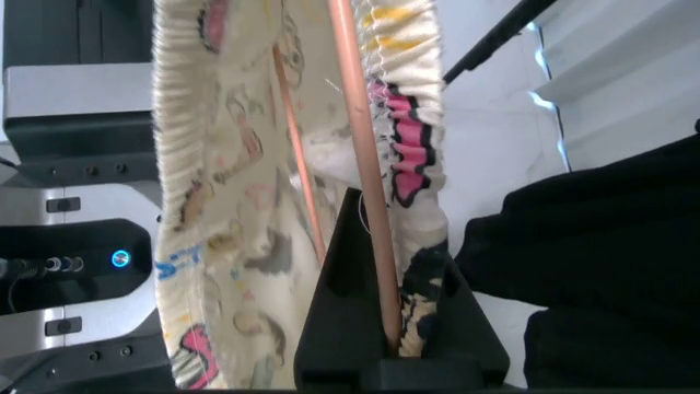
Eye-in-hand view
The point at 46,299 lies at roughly 30.4 centimetres from the camera.
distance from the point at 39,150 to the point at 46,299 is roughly 14.2 centimetres
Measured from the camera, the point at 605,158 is 126.0 centimetres away.
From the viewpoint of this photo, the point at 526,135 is 141.5 centimetres away.
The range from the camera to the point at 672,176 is 49.9 centimetres.
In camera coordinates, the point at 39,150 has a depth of 33.5 centimetres.
